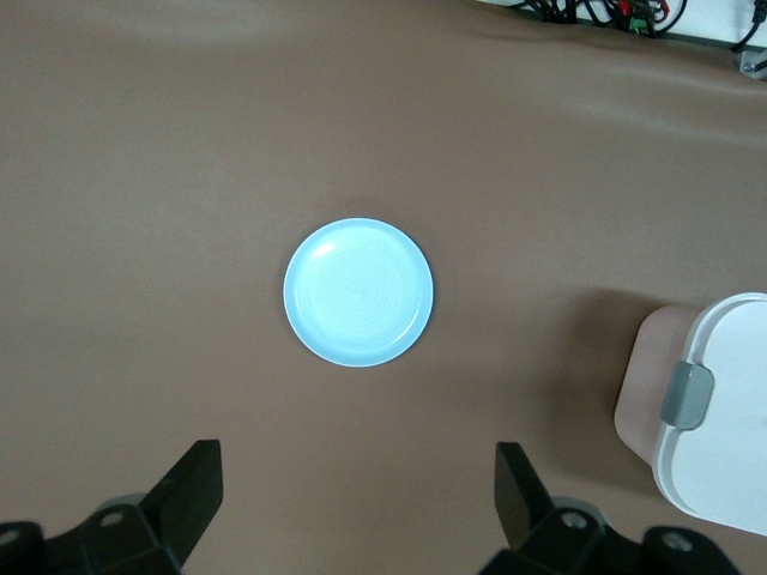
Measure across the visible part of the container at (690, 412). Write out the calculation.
True size ≈ 21.7 cm
Opposite edges: (690, 308), (690, 514)
Size in pixels = 514 - 308 = 206 px
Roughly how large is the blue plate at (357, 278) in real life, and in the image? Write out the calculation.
True size ≈ 18.4 cm
Opposite edges: (284, 292), (432, 292)
Size in pixels = 432 - 284 = 148 px
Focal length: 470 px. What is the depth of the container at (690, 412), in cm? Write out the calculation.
Distance from the camera = focal length · true size / size in pixels = 470 · 21.7 / 206 = 49.5 cm
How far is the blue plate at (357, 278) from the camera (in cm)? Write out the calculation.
Distance from the camera = focal length · true size / size in pixels = 470 · 18.4 / 148 = 58.4 cm
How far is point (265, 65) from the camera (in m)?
0.58
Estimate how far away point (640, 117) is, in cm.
59.6
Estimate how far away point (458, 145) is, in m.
0.59
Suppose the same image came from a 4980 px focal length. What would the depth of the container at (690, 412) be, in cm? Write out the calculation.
Distance from the camera = focal length · true size / size in pixels = 4980 · 21.7 / 206 = 524.6 cm
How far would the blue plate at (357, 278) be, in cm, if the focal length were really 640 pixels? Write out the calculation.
Distance from the camera = focal length · true size / size in pixels = 640 · 18.4 / 148 = 79.6 cm
